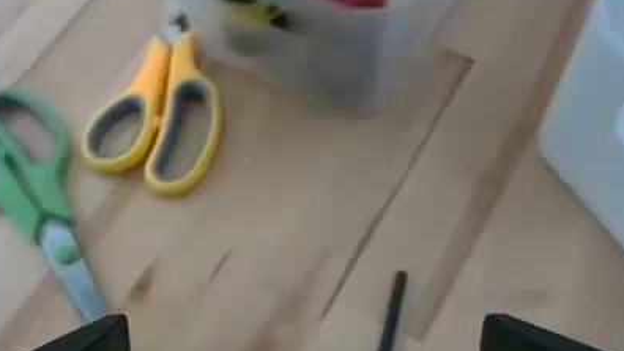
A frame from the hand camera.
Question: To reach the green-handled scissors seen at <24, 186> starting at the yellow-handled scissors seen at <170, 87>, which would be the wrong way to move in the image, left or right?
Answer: right

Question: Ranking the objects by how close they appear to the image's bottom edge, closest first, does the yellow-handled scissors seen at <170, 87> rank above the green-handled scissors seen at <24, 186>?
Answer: no

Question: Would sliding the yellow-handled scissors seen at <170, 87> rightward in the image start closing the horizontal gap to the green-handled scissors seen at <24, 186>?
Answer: no

